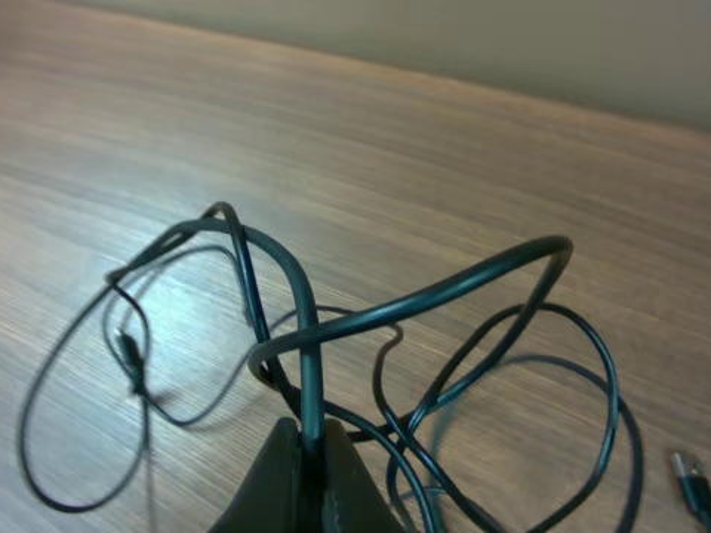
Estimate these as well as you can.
camera-to-point [668, 96] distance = 39.7 cm
farther item, point [393, 489] vs point [576, 169] = point [576, 169]
farther object (point [488, 148] | point [246, 406]) = point [488, 148]
